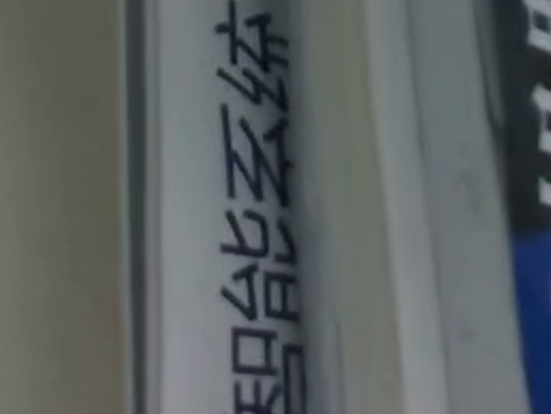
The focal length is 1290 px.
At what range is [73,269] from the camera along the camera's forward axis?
0.29 m

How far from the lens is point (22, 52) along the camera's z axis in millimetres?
292

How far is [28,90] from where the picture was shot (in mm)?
291

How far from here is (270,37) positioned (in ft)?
0.81

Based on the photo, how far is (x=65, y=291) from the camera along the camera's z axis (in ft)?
0.93

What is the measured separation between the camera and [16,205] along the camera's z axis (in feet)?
0.92

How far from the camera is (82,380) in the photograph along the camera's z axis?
28.3 centimetres

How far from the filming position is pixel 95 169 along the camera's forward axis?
29.8cm
